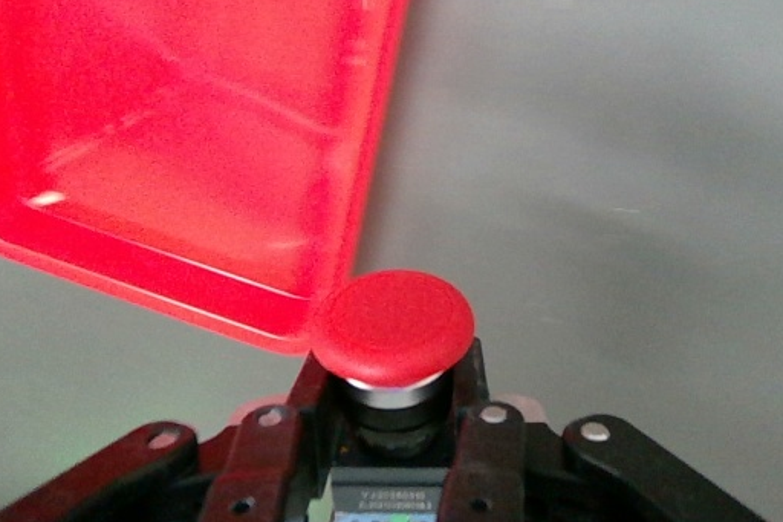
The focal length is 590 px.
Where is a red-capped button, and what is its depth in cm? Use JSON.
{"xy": [398, 326], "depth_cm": 13.3}
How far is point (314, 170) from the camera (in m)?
0.35
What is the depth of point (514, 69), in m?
0.30
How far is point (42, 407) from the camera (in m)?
0.51
